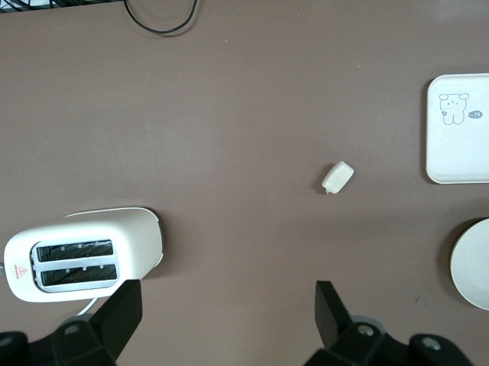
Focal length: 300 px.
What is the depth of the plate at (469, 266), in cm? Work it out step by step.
Real size ≈ 15.6 cm
Opposite edges: (469, 228), (469, 301)
Apparent size = 301 - 228 = 73 px
Distance = focal length · real size / apparent size = 300 · 15.6 / 73 = 64.1 cm
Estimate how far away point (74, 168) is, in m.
0.636
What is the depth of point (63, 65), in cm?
62.2
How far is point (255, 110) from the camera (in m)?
0.618
